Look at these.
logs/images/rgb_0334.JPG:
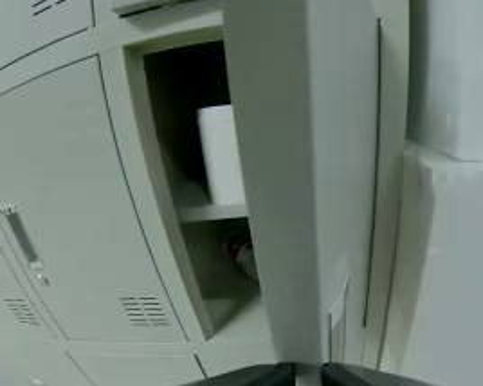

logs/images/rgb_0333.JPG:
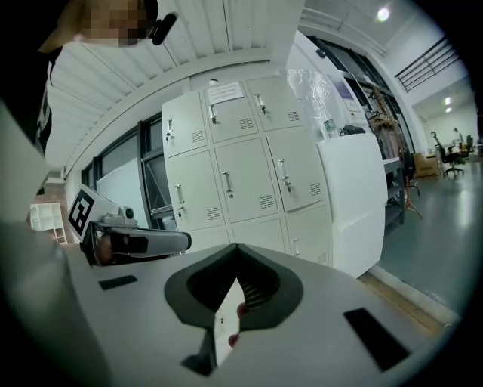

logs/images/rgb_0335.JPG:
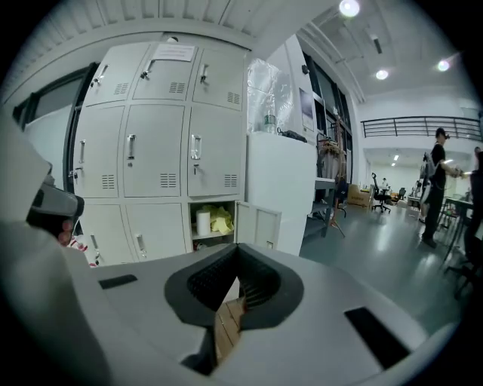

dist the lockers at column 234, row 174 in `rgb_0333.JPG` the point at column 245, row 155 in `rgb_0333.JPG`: 4.8 inches
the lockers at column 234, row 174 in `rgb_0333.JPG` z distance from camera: 23.5 inches
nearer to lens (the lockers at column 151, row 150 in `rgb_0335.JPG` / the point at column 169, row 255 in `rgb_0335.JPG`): The lockers at column 151, row 150 in `rgb_0335.JPG`
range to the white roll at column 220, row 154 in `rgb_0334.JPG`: 14.7 inches
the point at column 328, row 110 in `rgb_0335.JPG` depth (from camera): 83.7 inches
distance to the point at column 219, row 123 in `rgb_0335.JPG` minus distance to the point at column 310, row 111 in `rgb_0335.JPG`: -35.8 inches
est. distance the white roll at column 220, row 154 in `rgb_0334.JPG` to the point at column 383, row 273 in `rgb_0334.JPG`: 10.7 inches
